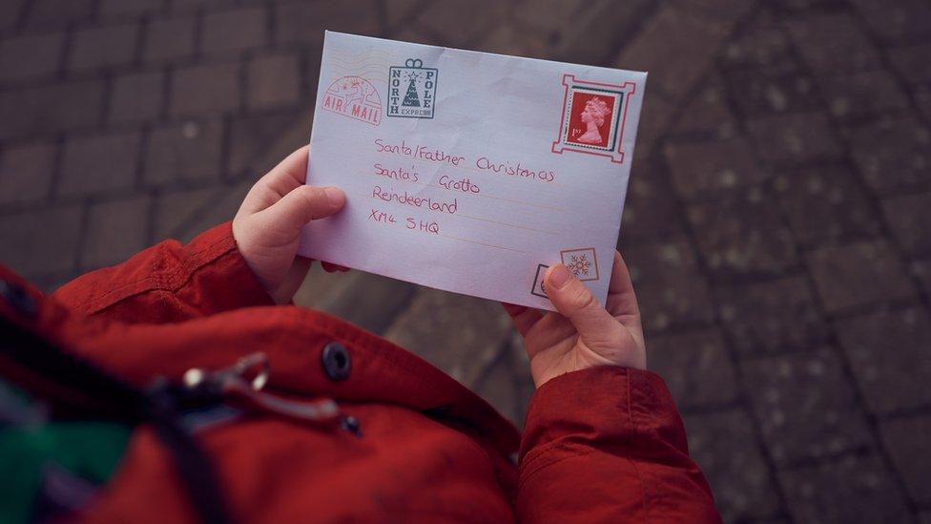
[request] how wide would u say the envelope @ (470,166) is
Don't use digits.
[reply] sixteen centimetres
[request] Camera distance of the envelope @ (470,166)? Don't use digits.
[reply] forty-two centimetres
